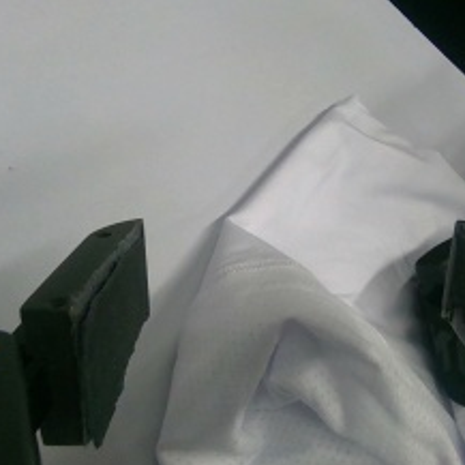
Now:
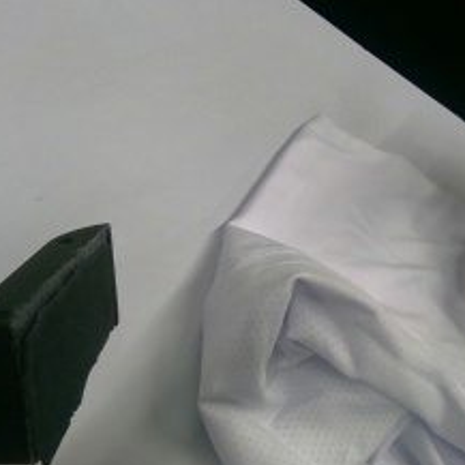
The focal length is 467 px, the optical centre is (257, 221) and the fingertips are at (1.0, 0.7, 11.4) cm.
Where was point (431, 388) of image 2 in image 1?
[431, 459]
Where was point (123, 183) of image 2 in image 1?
[115, 157]
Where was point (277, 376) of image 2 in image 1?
[258, 416]
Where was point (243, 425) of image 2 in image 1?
out of view
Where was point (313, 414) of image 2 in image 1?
out of view
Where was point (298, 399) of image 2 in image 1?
[279, 449]
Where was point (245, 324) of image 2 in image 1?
[227, 354]
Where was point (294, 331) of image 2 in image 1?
[280, 373]
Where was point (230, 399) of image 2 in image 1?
[196, 449]
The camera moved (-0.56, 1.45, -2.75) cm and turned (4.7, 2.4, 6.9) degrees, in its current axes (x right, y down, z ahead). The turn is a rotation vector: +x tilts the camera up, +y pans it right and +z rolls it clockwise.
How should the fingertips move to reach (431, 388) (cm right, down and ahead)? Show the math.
Same point in image 1: (431, 459)
Lens distortion: small
Corrected for the turn = (431, 459) rotated by (-4.7, -2.4, -6.9) degrees = (447, 482)
Shift in y = 482 - 388 = 94 px
Pixels from centre = 482 - 221 = 261 px
Depth = (focal length · move down - pixels from centre · move ahead) / shift = (467 · 1.45 - 261 · (-2.75)) / 94 = (677.15 - (-717.75)) / 94 = 1394.9 / 94 = 14.8 cm
Right of the camera = (x - centre x) · depth / focal length = (431 - 257) · 14.8 / 467 = 5.5 cm
Down from the camera = (y - centre y) · depth / focal length = (388 - 221) · 14.8 / 467 = 5.3 cm
Offset = (right, down, depth) - fingertips = (5.5, 5.3, 14.8) - (1.0, 0.7, 11.4) = (4.5, 4.6, 3.4) cm
Between the fingers? no
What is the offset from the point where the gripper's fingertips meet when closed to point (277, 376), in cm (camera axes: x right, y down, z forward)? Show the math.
Same point in image 1: (258, 416)
Lens distortion: small
Corrected for the turn = (258, 416) rotated by (-4.7, -2.4, -6.9) degrees = (265, 462)
Shift in y = 462 - 376 = 86 px
Pixels from centre = 462 - 221 = 241 px
Depth = (focal length · move down - pixels from centre · move ahead) / shift = (467 · 1.45 - 241 · (-2.75)) / 86 = (677.15 - (-662.75)) / 86 = 1339.9 / 86 = 15.6 cm
Right of the camera = (x - centre x) · depth / focal length = (277 - 257) · 15.6 / 467 = 0.7 cm
Down from the camera = (y - centre y) · depth / focal length = (376 - 221) · 15.6 / 467 = 5.2 cm
Offset = (right, down, depth) - fingertips = (0.7, 5.2, 15.6) - (1.0, 0.7, 11.4) = (-0.3, 4.5, 4.2) cm
Between the fingers? no
